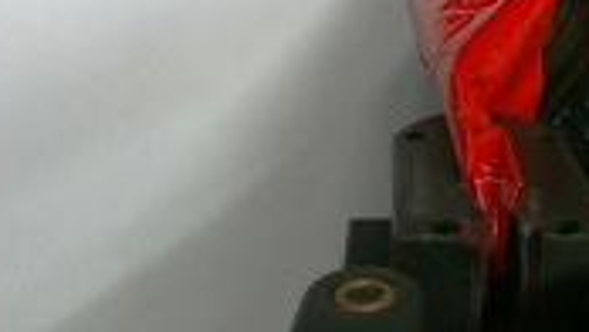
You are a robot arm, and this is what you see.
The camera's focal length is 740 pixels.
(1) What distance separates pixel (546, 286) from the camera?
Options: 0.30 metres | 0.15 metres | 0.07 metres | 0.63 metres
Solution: 0.07 metres
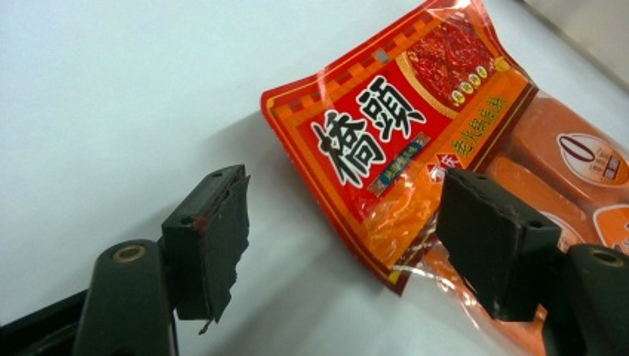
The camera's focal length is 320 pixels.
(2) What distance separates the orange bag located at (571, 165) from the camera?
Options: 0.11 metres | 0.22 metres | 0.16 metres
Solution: 0.16 metres
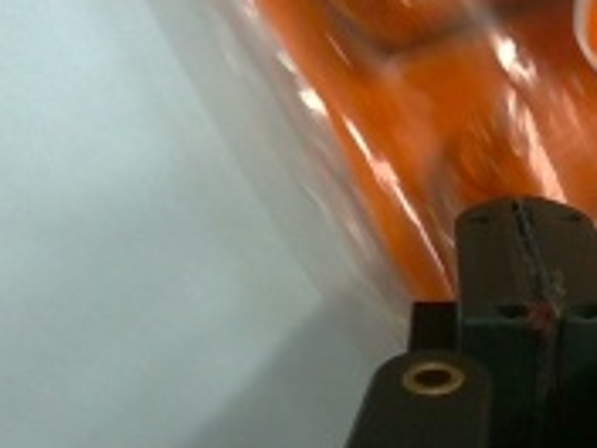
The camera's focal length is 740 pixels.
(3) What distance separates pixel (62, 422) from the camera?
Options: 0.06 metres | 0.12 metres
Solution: 0.12 metres
